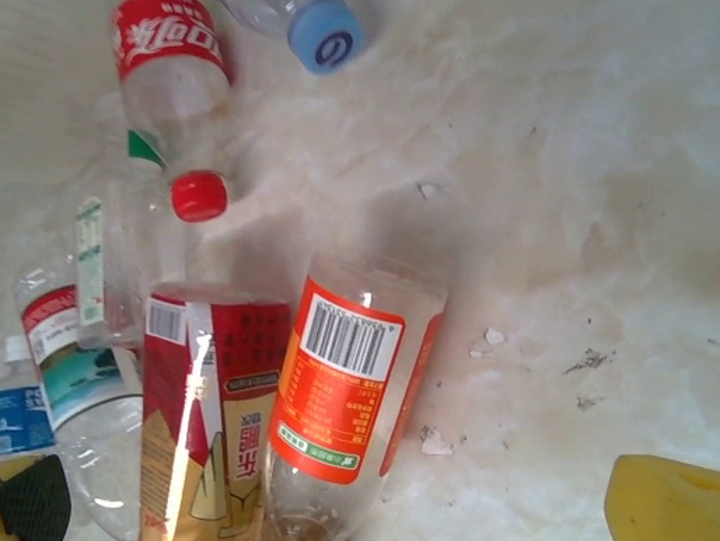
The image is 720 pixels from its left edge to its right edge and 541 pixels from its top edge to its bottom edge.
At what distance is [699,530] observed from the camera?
2.89 inches

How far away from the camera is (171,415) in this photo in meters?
0.259

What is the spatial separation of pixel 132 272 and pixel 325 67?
6.55 inches

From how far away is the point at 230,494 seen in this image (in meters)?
0.265

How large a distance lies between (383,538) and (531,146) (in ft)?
0.632

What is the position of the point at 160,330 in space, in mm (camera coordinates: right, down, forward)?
(-99, 29, 267)

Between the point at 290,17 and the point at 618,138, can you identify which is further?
the point at 290,17

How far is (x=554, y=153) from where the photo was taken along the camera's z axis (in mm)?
224

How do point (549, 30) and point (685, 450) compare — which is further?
point (549, 30)

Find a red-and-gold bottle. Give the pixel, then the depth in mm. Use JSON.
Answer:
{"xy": [202, 423], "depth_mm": 255}

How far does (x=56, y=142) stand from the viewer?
400 mm

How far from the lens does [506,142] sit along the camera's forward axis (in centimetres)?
23.6

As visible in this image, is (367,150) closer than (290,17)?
No

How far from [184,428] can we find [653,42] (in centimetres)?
25.1

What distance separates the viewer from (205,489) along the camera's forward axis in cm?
25.9

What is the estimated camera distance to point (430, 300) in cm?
21.3

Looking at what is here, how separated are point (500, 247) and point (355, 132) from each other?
9.8 centimetres

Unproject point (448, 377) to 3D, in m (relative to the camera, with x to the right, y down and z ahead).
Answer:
(0.039, 0.048, 0.247)
